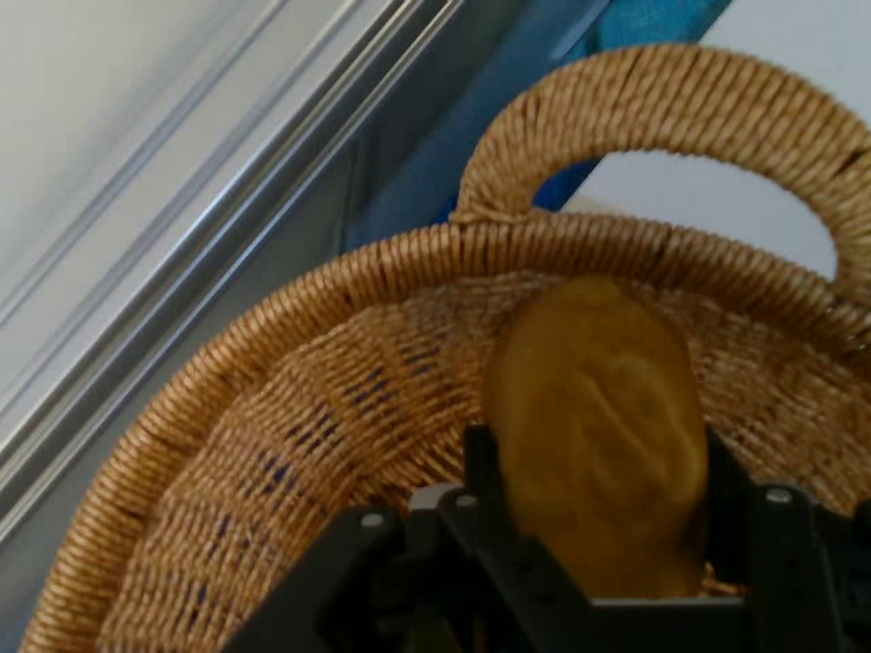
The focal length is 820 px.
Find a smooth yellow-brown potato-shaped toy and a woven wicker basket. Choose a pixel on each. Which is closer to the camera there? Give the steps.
Smooth yellow-brown potato-shaped toy: at (594, 411), depth ≈ 15.1 cm
Woven wicker basket: at (334, 400), depth ≈ 25.4 cm
Comparison: 15.1 < 25.4
Closer: smooth yellow-brown potato-shaped toy
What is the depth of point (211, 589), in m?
0.256
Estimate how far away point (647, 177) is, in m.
0.318
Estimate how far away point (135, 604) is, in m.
0.247
